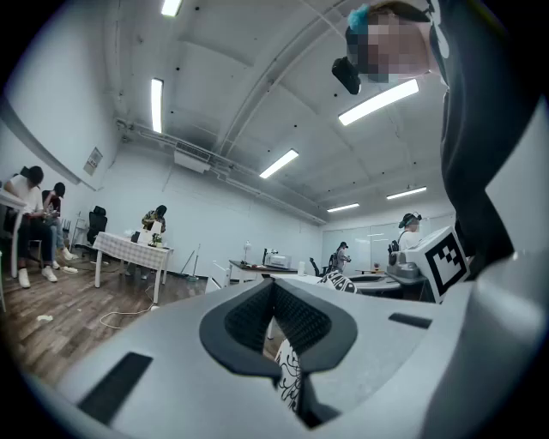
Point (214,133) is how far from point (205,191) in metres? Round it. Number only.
1.6
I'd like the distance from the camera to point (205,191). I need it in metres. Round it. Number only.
3.5
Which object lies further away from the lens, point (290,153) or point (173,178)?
point (173,178)
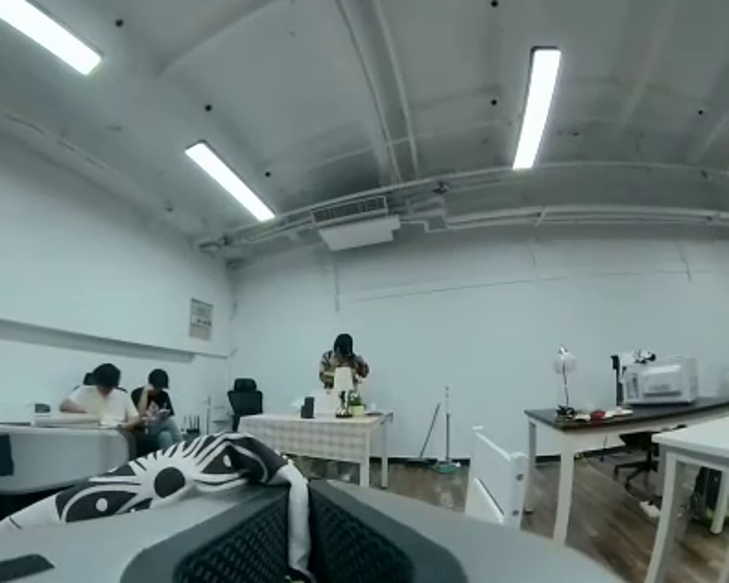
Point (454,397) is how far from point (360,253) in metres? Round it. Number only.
2.3
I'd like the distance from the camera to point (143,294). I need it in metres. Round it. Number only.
2.5
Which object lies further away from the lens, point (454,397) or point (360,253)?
point (360,253)
